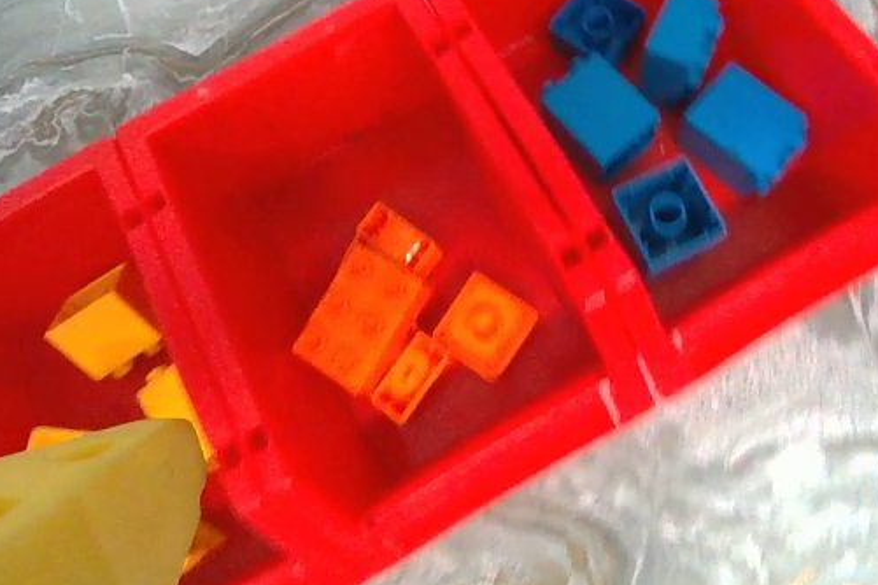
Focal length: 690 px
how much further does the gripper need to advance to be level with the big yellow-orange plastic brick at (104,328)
Roughly 15.6 cm.
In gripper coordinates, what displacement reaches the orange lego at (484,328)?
The hand-frame displacement from the fingertips to the orange lego at (484,328) is 2.2 cm to the left, 9.4 cm down and 15.7 cm forward.
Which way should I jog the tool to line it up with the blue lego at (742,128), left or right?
That's right.
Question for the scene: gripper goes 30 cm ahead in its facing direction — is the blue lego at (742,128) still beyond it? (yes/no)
no
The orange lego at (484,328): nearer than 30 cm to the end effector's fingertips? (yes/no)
yes
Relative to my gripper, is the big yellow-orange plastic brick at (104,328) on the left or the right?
Left, I think.
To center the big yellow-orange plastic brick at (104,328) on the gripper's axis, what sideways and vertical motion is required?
It's 17.6 cm to the left and 9.5 cm down.
